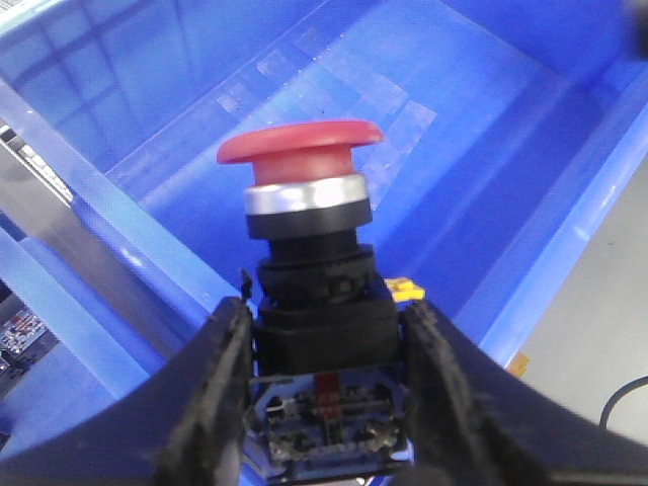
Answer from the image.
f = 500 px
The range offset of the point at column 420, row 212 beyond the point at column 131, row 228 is 19.8 centimeters.
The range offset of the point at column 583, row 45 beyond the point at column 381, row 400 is 36.0 centimeters.
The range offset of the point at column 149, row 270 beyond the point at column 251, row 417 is 12.8 centimeters.
